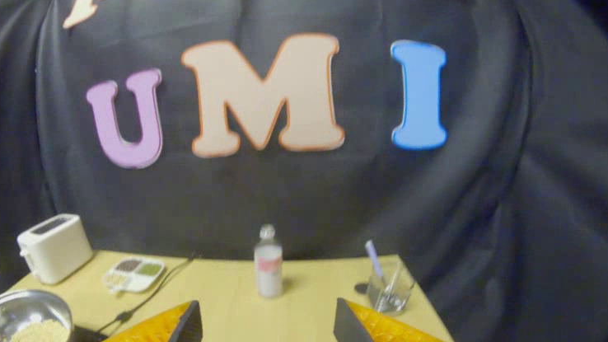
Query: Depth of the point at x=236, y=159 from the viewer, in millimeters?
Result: approx. 635 millimeters
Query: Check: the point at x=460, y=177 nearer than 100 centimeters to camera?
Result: yes
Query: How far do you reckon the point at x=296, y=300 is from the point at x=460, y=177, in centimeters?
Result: approx. 53.3 centimeters
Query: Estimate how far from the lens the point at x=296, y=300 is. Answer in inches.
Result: approx. 19.4 inches
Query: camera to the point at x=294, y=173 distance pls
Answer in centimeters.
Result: approx. 64.5 centimeters
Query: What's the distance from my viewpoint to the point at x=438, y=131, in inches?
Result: approx. 23.5 inches
